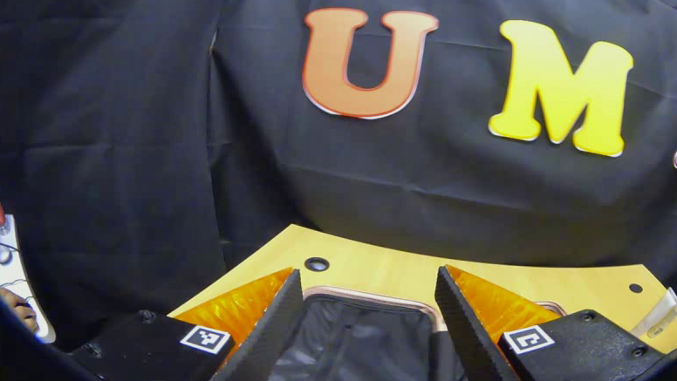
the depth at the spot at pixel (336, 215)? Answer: approx. 647 mm
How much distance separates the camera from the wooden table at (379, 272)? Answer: approx. 523 mm
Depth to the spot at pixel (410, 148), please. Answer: approx. 533 mm
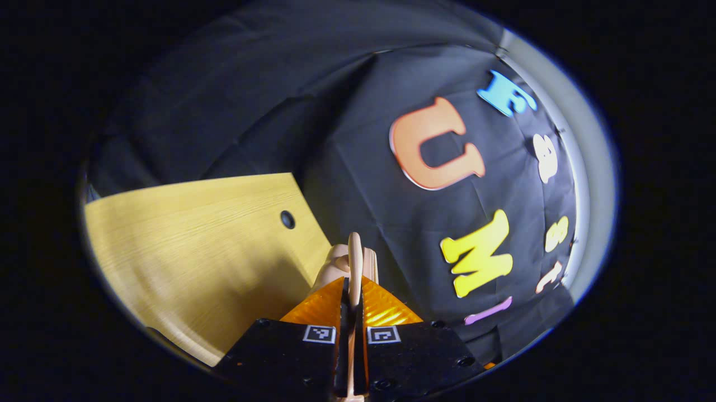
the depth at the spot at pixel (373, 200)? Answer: approx. 495 mm
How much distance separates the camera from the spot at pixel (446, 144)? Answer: approx. 449 mm
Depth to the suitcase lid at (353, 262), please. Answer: approx. 104 mm
